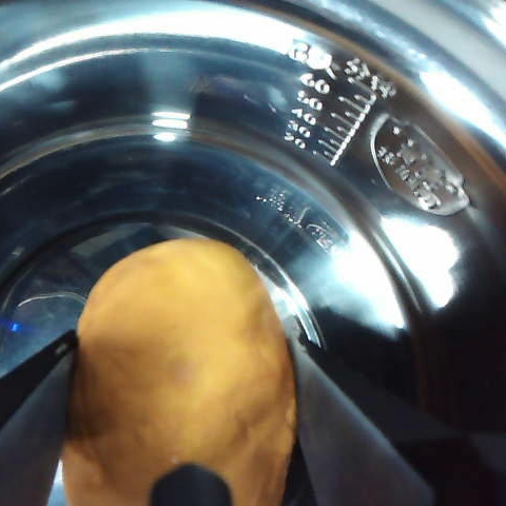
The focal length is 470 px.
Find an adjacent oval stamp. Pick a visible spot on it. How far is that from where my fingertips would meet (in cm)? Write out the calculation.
Where the fingertips would meet: pixel (182, 343), depth ≈ 13.4 cm
Adjacent oval stamp: pixel (420, 164), depth ≈ 11.2 cm
Forward = object depth - fingertip depth = 11.2 - 13.4 = -2.2 cm
Right of the fingertips ≈ 5.6 cm
Down from the fingertips ≈ -4.6 cm
Straight-line distance = sqrt(forward^2 + right^2 + down^2) = sqrt((-2.2)^2 + 5.6^2 + (-4.6)^2) = 7.6 cm
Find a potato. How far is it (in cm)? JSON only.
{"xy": [185, 369], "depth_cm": 10.1}
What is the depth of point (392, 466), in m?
0.082
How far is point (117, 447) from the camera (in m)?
0.101
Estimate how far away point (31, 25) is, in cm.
11.0
